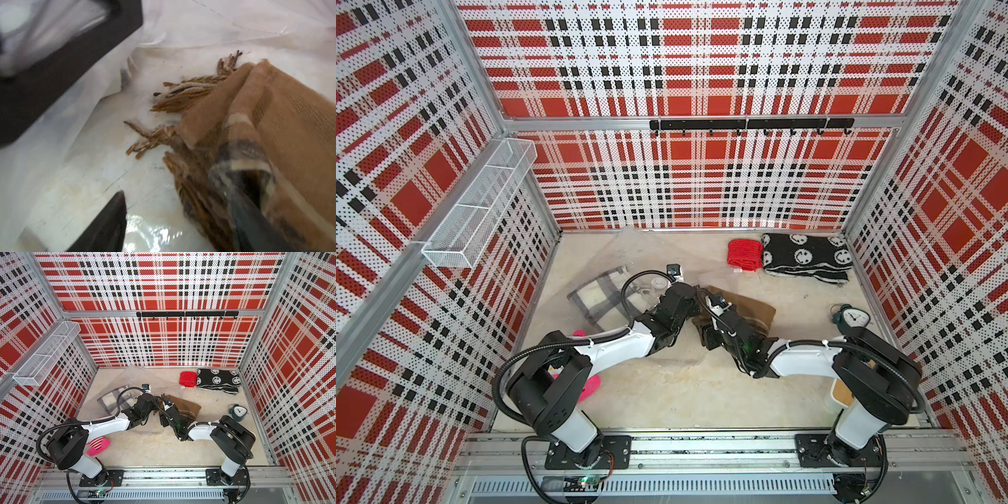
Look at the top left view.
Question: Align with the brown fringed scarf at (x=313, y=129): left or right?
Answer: I'm going with right.

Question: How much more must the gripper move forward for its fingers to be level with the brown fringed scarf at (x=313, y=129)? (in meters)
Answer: About 0.041 m.

